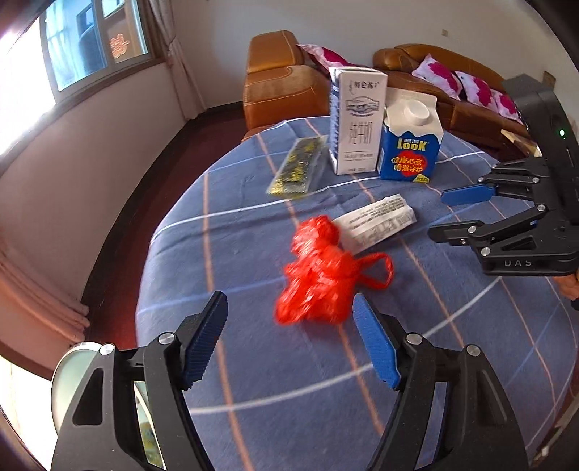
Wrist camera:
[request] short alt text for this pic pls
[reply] Robot grippers over a cluttered table
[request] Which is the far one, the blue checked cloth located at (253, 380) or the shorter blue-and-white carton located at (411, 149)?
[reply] The shorter blue-and-white carton is further away.
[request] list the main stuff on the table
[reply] red cloth, two cartons, white packet, yellowish sachet
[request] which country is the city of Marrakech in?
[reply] Marrakech is in Morocco.
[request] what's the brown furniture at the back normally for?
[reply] sitting on
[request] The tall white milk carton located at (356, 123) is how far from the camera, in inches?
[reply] Roughly 8in.
